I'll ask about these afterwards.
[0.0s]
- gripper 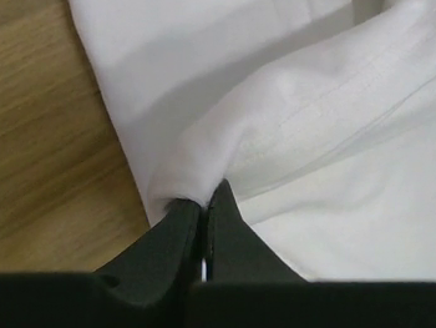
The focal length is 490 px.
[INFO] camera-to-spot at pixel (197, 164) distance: 138 mm.
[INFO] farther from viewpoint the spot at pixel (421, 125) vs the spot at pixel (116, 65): The spot at pixel (421, 125).
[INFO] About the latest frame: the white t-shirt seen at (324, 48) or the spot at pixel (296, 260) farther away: The spot at pixel (296, 260).
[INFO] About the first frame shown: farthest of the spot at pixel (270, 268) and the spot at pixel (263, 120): The spot at pixel (263, 120).
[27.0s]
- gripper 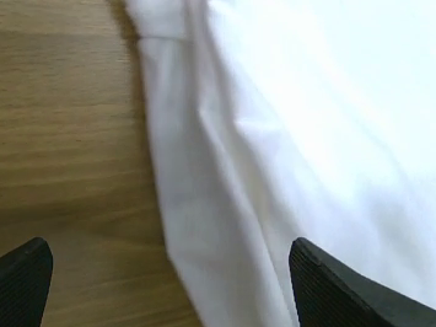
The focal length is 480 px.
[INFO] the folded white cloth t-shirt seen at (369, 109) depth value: 233 mm.
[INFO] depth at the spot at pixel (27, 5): 168 mm.
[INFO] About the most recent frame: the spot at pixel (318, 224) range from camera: 223 mm.
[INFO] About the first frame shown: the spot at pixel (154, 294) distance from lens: 66 mm.
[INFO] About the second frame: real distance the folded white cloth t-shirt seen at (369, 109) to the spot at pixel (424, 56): 44 mm.
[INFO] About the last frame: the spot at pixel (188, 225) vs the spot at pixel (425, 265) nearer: The spot at pixel (188, 225).
